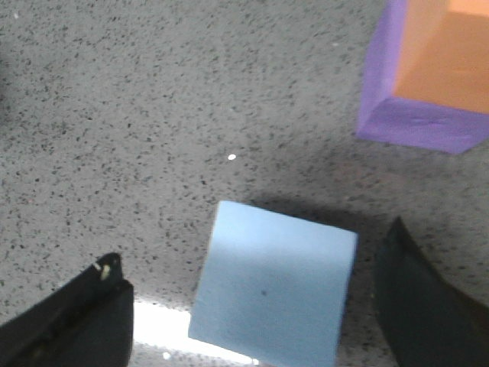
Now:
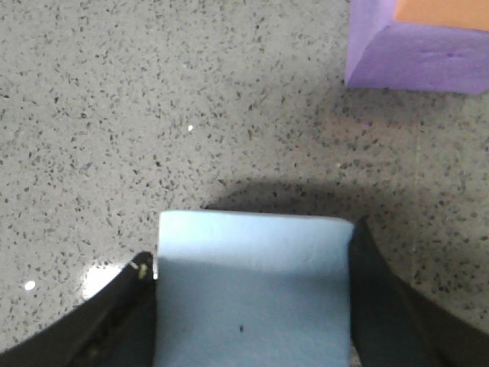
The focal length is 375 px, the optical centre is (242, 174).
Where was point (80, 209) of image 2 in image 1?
[138, 212]
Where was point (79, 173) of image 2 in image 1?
[141, 184]
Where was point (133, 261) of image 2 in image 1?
on the gripper
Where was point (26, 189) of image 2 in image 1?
[96, 192]
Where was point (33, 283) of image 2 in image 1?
hidden
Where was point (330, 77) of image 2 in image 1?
[344, 130]
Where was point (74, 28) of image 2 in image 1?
[149, 73]
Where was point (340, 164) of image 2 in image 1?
[348, 197]
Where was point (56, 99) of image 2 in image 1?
[129, 124]
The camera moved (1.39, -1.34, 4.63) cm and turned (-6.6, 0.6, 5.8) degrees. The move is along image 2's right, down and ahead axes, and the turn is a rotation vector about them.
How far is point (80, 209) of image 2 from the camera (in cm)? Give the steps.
Match in image 1: (138, 212)
Lens distortion: small
With the camera's turn undone = (138, 212) rotated by (6.6, -0.6, -5.8) degrees = (137, 179)
Shift in x = 137 - 80 = 57 px
Pixels from centre = 137 - 242 = -105 px
Depth = (focal length * move right - pixels from centre * move ahead) / shift = (375 * 1.39 - (-105) * 4.63) / 57 = (521.25 - (-486.15)) / 57 = 1007.4 / 57 = 17.7 cm
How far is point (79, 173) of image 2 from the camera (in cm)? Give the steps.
Match in image 1: (141, 184)
Lens distortion: small
With the camera's turn undone = (141, 184) rotated by (6.6, -0.6, -5.8) degrees = (136, 151)
Shift in x = 136 - 79 = 57 px
Pixels from centre = 136 - 242 = -106 px
Depth = (focal length * move right - pixels from centre * move ahead) / shift = (375 * 1.39 - (-106) * 4.63) / 57 = (521.25 - (-490.78)) / 57 = 1012.03 / 57 = 17.8 cm
